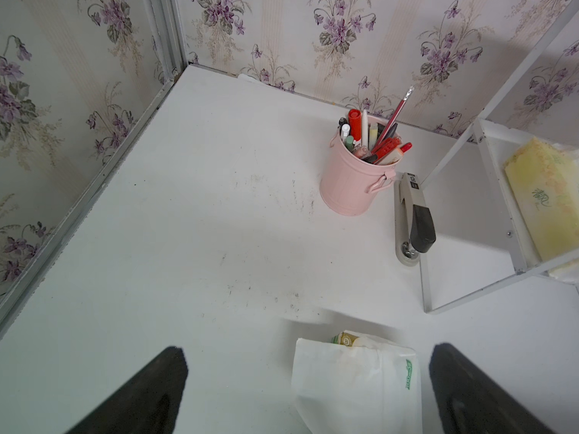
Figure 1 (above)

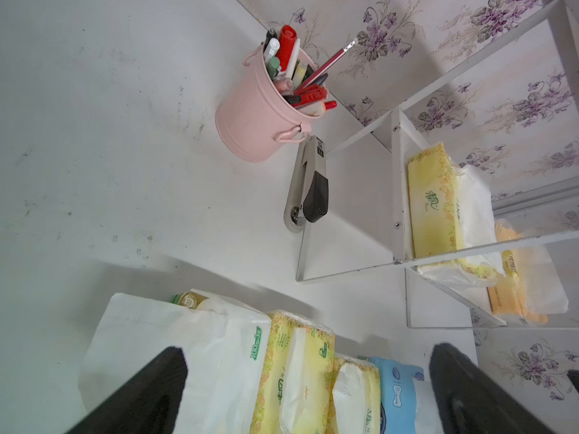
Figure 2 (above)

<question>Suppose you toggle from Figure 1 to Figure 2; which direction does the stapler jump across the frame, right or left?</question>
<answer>Left</answer>
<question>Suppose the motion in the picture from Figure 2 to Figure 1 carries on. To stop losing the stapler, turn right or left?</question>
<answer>Right</answer>
